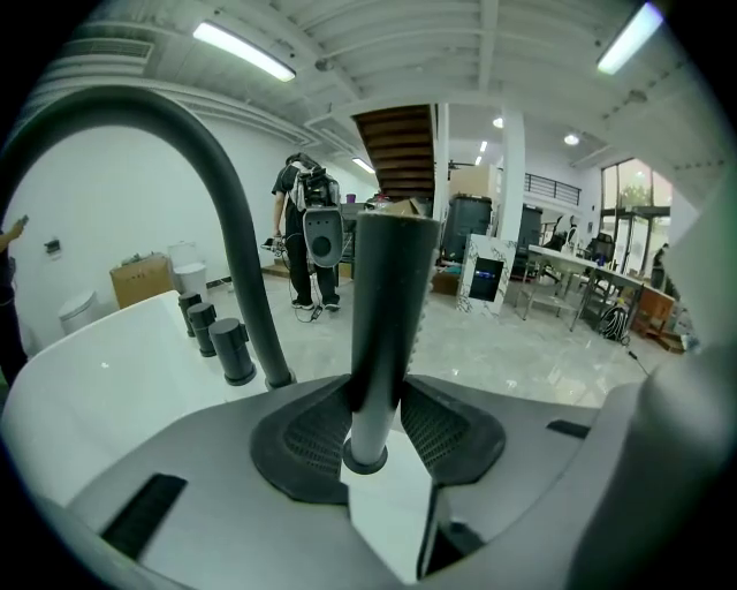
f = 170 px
real distance the point at [327, 196] to the person @ [297, 236] (metres): 0.41
the point at [244, 172]/the person @ [297, 236] closer to camera: person @ [297, 236]
the point at [327, 196] depth (metres): 1.22
depth of the point at [514, 327] (metres): 1.42
camera-nearest of the point at [363, 236] and the point at [492, 302]: point at [363, 236]
sensor-to-point at [518, 312] distance (metres): 1.72
the point at [473, 377] depth from viewpoint (metres): 0.91
